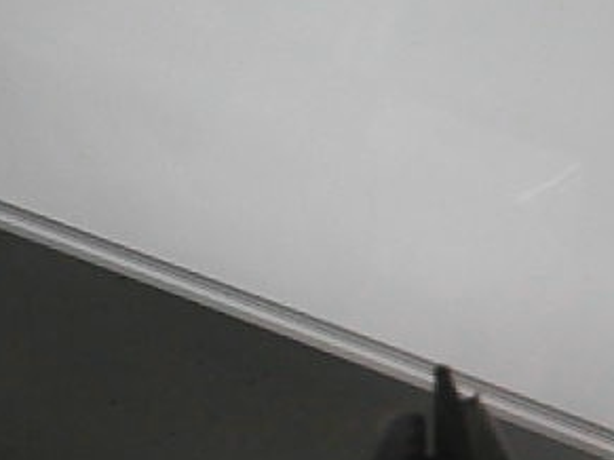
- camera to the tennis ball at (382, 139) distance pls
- I'd need a view that shows the tennis ball, and this one doesn't.
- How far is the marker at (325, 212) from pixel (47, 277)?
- There isn't a marker in this view.
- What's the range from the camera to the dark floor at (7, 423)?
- ~1229 millimetres.
